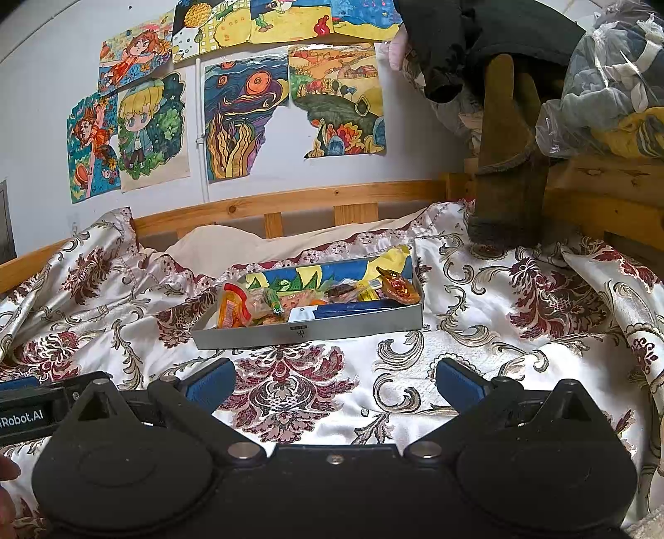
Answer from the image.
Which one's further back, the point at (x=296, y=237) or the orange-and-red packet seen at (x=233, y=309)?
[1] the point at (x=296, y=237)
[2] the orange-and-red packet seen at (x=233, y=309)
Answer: 1
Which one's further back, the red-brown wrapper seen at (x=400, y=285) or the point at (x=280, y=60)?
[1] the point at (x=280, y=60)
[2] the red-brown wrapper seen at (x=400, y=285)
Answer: 1
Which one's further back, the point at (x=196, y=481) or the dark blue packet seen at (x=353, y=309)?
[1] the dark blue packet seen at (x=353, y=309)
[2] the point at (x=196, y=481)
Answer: 1
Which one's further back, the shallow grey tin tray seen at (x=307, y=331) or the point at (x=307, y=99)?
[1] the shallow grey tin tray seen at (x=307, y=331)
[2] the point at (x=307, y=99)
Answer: 2
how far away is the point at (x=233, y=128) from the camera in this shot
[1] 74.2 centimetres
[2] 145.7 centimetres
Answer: 1
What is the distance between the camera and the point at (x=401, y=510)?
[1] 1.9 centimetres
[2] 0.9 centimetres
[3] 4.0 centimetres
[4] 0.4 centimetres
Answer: 3
